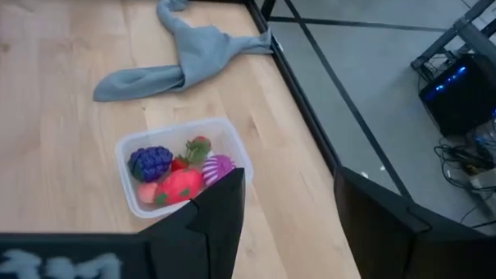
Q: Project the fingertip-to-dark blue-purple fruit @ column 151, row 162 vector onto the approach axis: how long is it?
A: Roughly 22.9 centimeters.
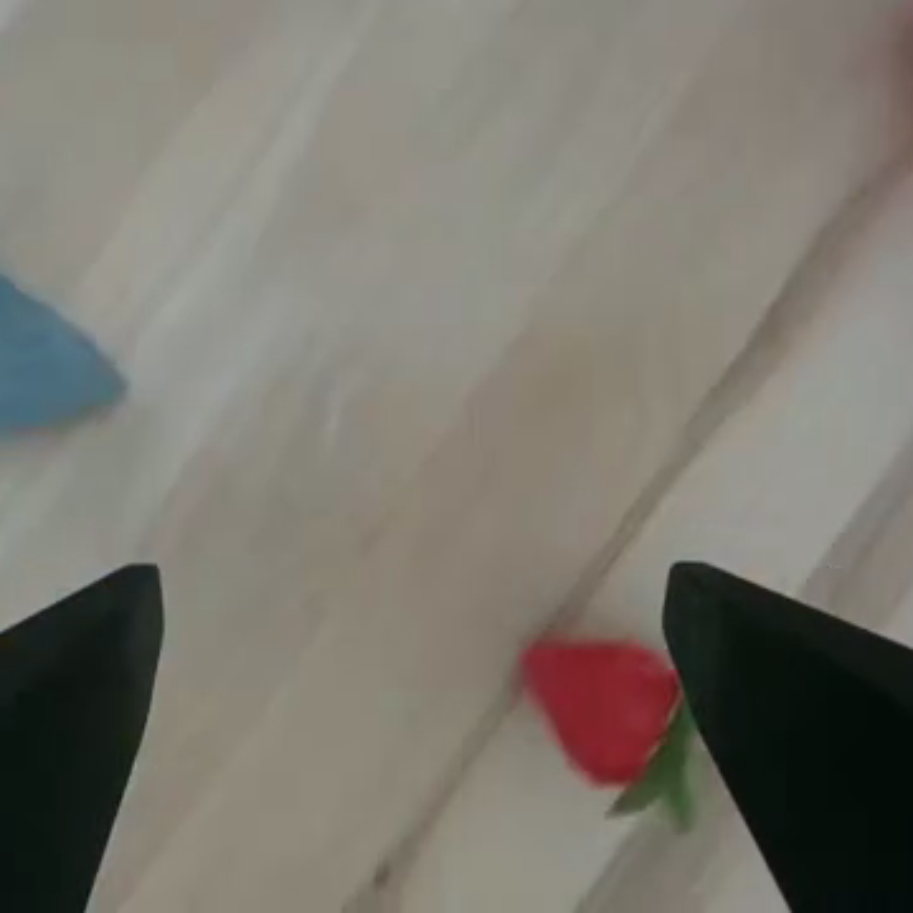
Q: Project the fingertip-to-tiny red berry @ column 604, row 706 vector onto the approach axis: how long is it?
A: Roughly 5.3 centimeters.
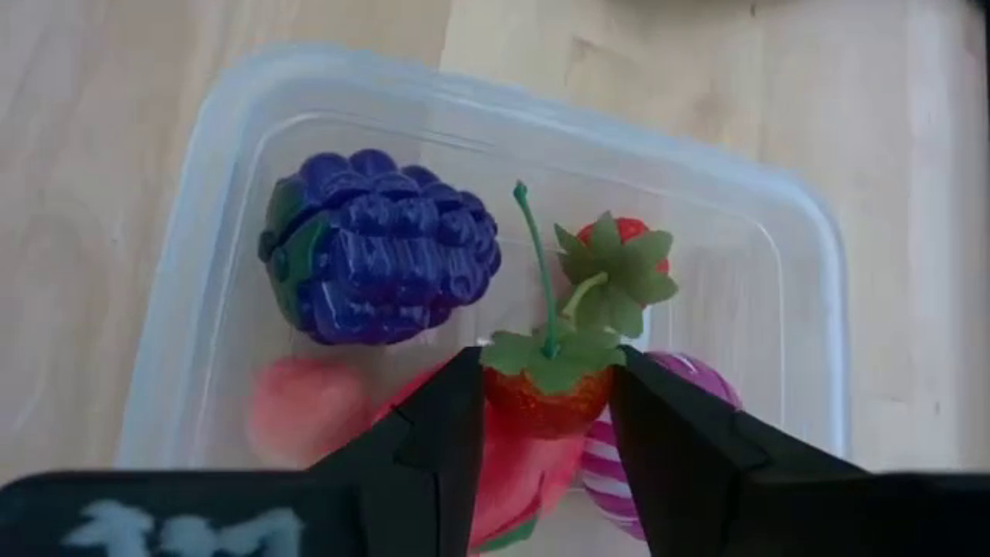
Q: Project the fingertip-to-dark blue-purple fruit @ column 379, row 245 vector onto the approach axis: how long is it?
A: Roughly 0.9 centimeters.
